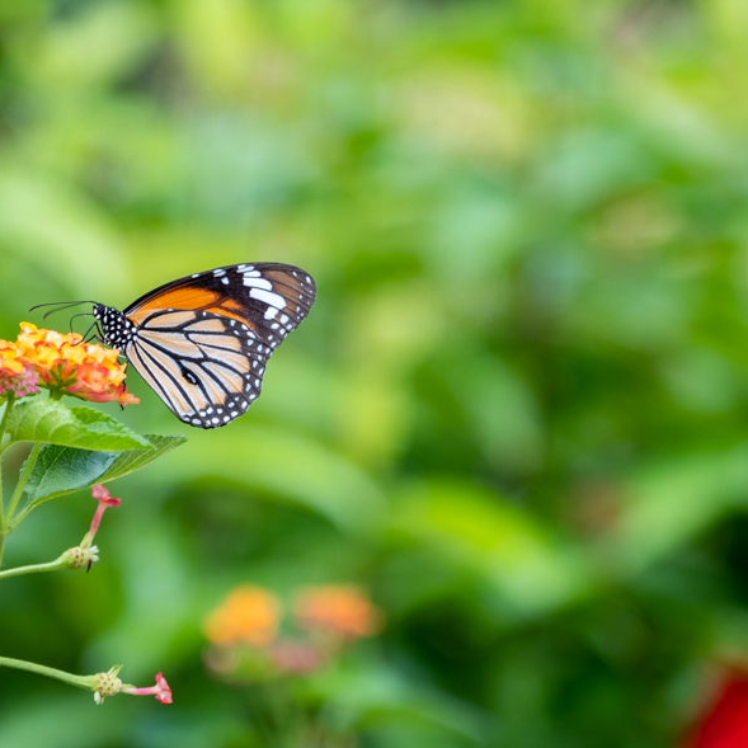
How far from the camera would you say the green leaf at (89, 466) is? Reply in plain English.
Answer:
Looks like 12.6 in.
